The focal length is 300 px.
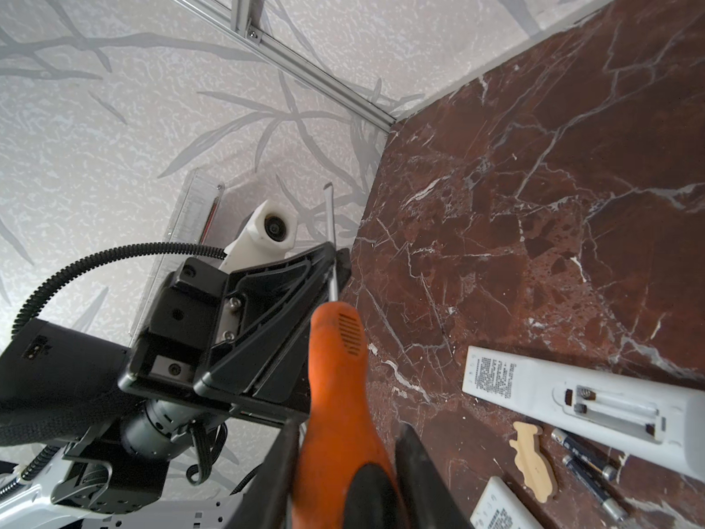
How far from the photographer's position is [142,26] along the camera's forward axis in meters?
0.581

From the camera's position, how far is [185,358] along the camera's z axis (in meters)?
0.154

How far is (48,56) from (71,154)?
160 millimetres

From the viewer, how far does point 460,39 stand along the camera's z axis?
0.503 m

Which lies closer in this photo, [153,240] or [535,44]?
[535,44]

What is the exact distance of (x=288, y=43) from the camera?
652 millimetres

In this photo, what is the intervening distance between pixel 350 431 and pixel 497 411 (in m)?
0.298

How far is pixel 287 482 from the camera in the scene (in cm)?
7.1

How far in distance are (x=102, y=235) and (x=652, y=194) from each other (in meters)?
0.827

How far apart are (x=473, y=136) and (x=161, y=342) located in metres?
0.487

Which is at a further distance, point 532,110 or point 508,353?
point 532,110

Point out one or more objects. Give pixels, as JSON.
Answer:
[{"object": "thin steel shaft", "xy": [331, 218]}]

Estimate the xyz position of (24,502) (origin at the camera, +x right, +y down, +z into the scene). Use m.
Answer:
(-0.251, 0.170, 0.218)

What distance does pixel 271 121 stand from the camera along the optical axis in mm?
697

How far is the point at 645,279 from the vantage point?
0.800ft

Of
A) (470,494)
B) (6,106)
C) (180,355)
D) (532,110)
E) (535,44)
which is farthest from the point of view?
(6,106)

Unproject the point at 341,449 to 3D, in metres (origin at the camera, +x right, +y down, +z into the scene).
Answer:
(-0.003, 0.043, 0.074)

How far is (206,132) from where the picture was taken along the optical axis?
64.7 centimetres
